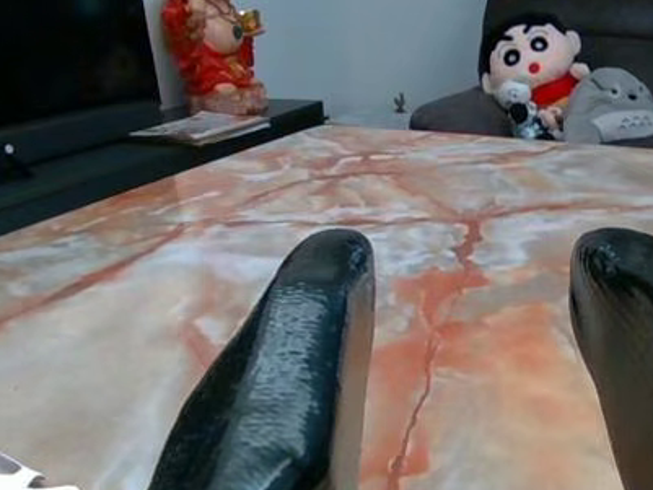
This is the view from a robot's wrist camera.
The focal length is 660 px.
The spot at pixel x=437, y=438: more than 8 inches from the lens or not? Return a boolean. true
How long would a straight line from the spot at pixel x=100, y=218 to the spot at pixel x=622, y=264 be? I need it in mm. approximately 552 millimetres
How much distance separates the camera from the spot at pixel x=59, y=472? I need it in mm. approximately 275 millimetres
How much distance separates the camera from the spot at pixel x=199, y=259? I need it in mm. approximately 475 millimetres
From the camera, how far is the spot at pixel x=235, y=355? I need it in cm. approximately 6.6 centimetres
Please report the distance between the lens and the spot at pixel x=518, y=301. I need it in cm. approximately 38.0 centimetres
